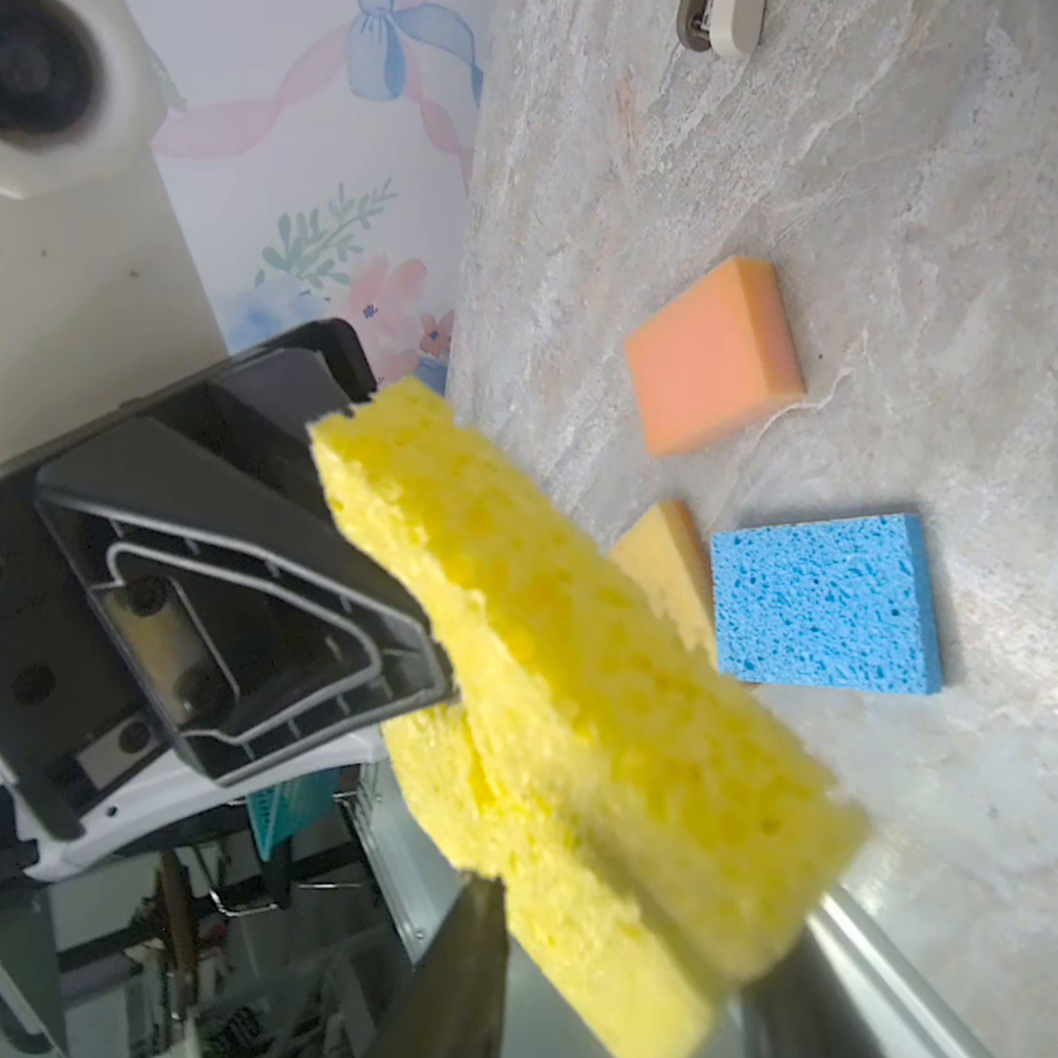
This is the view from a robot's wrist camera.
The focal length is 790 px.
Leave the leftmost of the two items and take the other. Which one gets taken, the pale yellow sponge at x=653, y=754 or the blue sponge at x=825, y=616?
The blue sponge
Cutting a taut straight cable from the camera to each object, which object, the blue sponge at x=825, y=616 or the pale yellow sponge at x=653, y=754, gets the longer cable?
The blue sponge
In a left-right mirrored copy of the photo, which side of the pale yellow sponge at x=653, y=754 is the blue sponge at x=825, y=616 on, right or left?
Left
Moving straight from the camera at a steady speed, which of the blue sponge at x=825, y=616 or the pale yellow sponge at x=653, y=754 would be reached later?
The blue sponge
